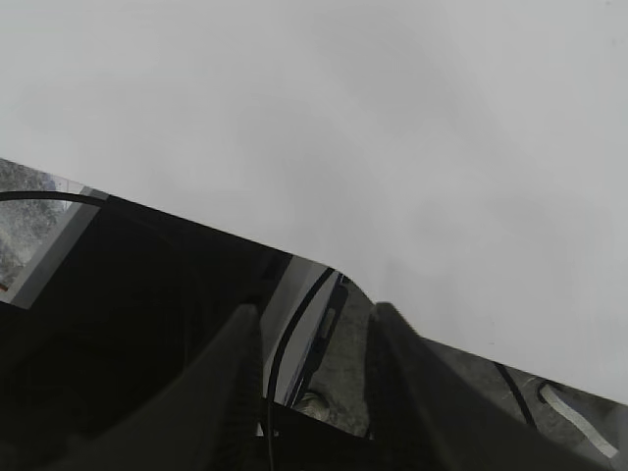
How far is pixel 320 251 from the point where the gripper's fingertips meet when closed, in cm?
15.6

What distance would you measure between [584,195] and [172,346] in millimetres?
394

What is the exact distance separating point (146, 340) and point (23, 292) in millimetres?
187

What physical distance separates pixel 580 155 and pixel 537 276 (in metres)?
0.068

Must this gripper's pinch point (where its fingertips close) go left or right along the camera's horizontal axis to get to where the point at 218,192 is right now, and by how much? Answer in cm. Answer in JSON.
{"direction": "left", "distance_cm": 5.4}

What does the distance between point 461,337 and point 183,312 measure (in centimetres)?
31.5

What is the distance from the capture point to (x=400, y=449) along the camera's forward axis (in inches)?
3.34

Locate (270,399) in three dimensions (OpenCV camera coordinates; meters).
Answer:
(-0.030, 0.121, 0.320)

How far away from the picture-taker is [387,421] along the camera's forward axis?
96mm

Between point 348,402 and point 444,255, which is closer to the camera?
point 444,255

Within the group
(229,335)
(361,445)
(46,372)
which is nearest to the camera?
(229,335)

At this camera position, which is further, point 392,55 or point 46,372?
point 46,372

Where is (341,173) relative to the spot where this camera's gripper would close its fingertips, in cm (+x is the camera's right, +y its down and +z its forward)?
(1.5, -4.9, 13.8)

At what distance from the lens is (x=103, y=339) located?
483 millimetres

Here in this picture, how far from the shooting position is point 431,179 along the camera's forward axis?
0.254 meters

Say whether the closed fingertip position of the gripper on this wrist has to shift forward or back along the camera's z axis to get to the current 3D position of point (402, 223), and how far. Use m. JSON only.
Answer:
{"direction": "forward", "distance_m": 0.144}

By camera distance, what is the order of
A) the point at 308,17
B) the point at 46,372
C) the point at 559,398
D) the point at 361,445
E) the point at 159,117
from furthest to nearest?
the point at 559,398 > the point at 46,372 > the point at 361,445 > the point at 159,117 > the point at 308,17

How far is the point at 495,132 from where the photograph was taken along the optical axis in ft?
0.796

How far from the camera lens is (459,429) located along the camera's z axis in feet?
0.225

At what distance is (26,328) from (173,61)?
357 millimetres

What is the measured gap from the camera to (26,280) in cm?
58.5

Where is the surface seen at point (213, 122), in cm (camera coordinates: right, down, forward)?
(-5.5, -5.1, 25.8)

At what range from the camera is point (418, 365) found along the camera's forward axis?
0.287ft

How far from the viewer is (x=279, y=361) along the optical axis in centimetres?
30.7

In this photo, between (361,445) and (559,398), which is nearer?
(361,445)

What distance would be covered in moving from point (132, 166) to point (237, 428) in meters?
0.216

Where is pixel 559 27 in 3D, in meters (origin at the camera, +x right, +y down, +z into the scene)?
(0.112, -0.087, 0.223)
